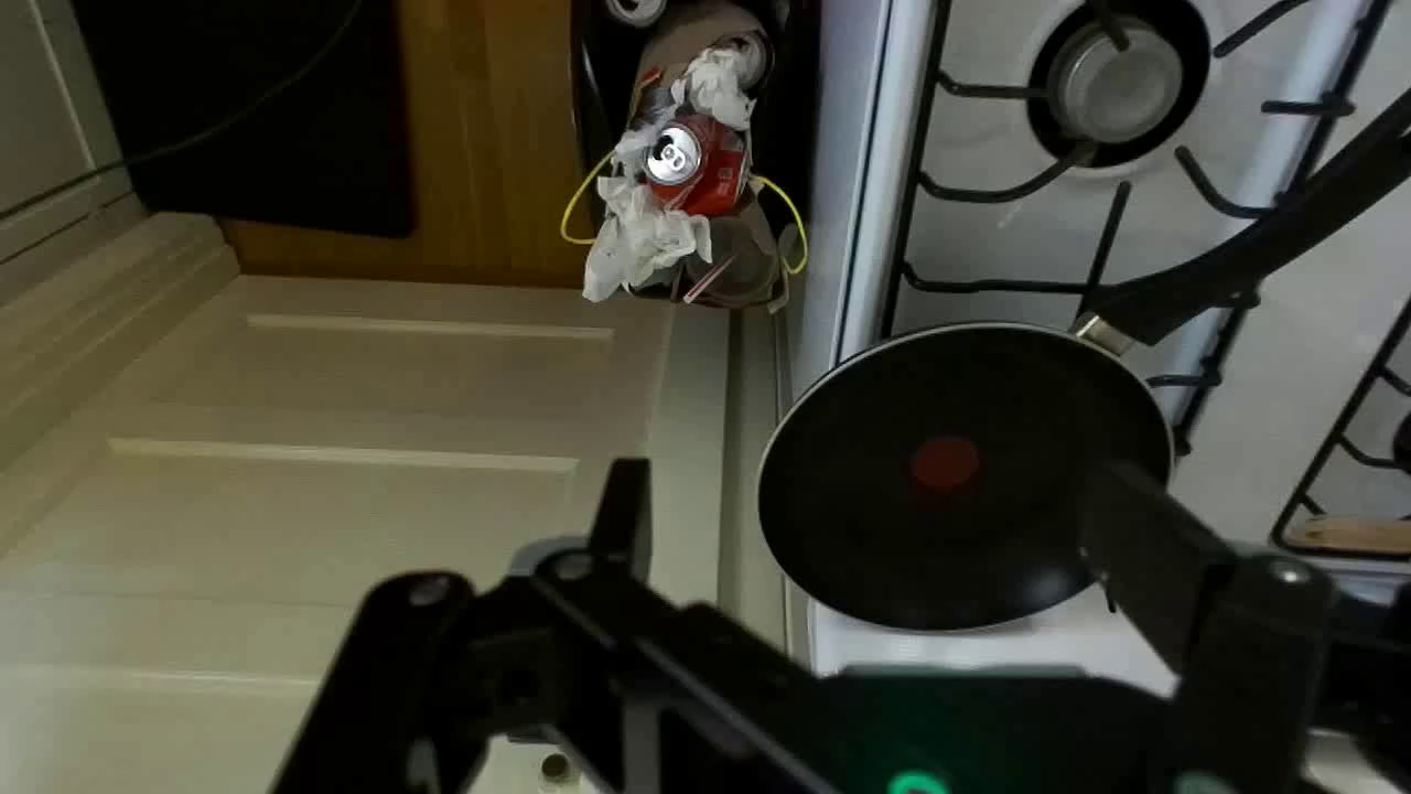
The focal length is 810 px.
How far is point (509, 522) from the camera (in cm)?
107.4
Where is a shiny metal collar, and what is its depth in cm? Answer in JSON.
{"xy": [1101, 333], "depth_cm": 45.8}
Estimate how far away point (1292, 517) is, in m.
0.63
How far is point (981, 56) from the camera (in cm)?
46.1
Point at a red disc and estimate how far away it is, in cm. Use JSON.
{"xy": [945, 464], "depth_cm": 57.0}
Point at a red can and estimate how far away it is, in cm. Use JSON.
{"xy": [718, 164], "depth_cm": 73.5}
